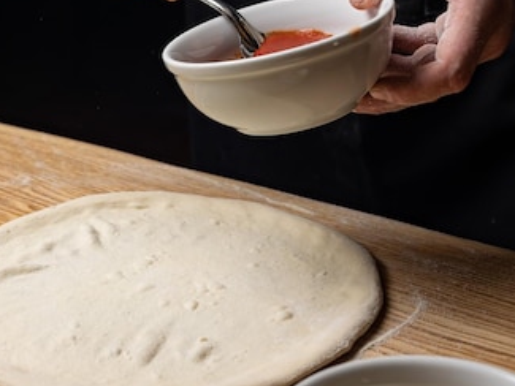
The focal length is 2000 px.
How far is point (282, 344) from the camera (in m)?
1.153
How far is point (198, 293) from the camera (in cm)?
120.3
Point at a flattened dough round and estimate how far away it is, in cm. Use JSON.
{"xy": [146, 302], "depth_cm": 119.3}
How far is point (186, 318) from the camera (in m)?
1.177
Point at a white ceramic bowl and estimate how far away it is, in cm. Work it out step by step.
Position in the image: (289, 70)
Edge pixels: (179, 86), (390, 41)
Apparent size = sqrt((390 - 179)**2 + (86 - 41)**2) = 216 px
Physical size ~ 12.6 cm
Depth = focal length * physical size / apparent size = 2000 * 12.6 / 216 = 116.7 cm
